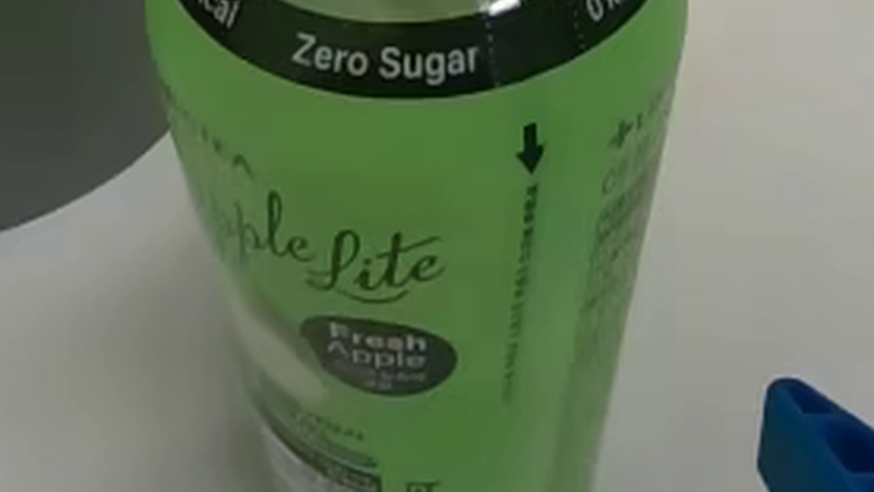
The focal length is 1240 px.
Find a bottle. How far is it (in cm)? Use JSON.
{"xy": [418, 42], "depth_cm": 11.8}
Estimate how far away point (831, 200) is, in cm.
29.7
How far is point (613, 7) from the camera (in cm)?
12.3
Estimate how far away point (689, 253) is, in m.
0.291
